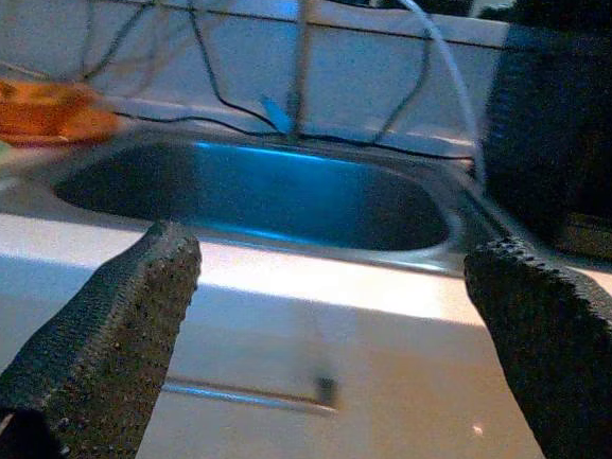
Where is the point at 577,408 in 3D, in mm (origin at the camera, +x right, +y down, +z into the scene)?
(44, 29, 69)

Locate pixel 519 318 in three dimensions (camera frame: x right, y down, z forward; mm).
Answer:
(42, 18, 84)

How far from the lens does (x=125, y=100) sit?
2.480 ft

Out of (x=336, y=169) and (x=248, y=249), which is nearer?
(x=248, y=249)

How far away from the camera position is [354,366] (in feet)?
1.015

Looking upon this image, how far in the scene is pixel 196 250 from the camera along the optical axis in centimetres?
10.0

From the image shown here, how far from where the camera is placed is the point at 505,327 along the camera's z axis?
89 mm

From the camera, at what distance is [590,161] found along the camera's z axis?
373 mm

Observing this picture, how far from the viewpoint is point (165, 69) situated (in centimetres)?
72.6

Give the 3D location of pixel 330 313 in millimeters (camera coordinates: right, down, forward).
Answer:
(16, 57, 291)

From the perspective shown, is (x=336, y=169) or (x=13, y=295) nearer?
(x=13, y=295)

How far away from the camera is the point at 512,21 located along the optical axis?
548 mm

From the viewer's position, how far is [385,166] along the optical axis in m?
0.657

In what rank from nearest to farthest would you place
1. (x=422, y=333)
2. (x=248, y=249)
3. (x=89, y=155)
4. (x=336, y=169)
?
(x=422, y=333)
(x=248, y=249)
(x=89, y=155)
(x=336, y=169)

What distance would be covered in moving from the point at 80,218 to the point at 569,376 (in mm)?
383

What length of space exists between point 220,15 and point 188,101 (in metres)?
0.156

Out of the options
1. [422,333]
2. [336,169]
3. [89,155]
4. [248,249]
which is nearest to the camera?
[422,333]

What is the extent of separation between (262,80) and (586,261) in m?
0.544

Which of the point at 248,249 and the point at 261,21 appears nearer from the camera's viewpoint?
the point at 248,249

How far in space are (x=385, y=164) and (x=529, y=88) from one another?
23.6 cm

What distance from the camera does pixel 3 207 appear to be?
1.226 ft

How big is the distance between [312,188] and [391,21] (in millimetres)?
287
